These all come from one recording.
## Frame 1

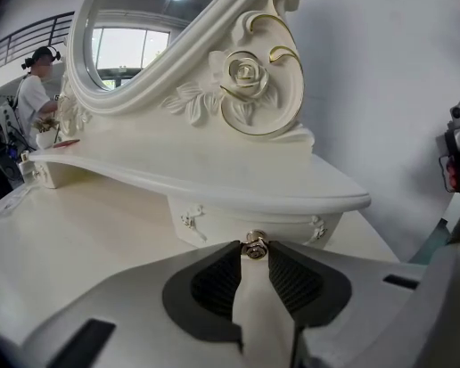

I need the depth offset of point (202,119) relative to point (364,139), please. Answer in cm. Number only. -6.2
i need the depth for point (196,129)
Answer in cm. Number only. 19.7
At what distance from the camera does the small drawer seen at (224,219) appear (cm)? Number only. 11.2
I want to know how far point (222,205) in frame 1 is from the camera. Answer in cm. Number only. 8.2
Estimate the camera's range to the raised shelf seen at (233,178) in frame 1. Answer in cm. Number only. 10.0
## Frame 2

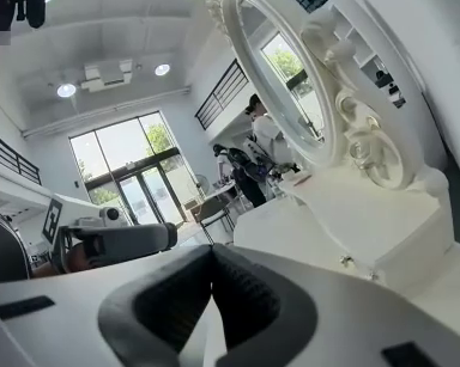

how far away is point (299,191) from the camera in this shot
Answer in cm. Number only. 61.6
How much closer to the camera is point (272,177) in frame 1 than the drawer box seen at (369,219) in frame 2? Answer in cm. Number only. 15.0
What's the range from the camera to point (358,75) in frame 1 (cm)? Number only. 20.2
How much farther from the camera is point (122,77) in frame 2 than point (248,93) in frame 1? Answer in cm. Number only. 401.4
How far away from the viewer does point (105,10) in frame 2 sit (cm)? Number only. 242.3
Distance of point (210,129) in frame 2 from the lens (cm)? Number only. 625.7
